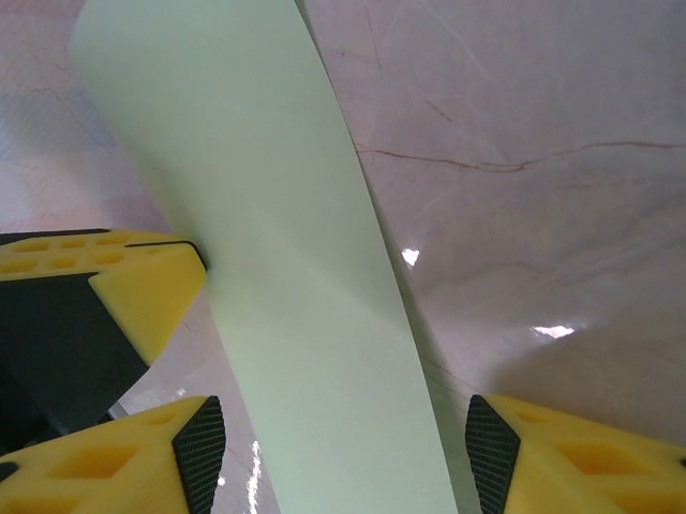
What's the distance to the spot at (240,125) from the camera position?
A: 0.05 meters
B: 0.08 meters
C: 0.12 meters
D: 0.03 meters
C: 0.12 meters
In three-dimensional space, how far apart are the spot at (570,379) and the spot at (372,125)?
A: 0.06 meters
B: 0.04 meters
A: 0.06 meters
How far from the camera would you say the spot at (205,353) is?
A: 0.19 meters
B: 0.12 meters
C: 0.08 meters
A: 0.19 meters
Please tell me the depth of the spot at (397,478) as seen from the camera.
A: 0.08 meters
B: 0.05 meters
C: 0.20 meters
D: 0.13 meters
D: 0.13 meters
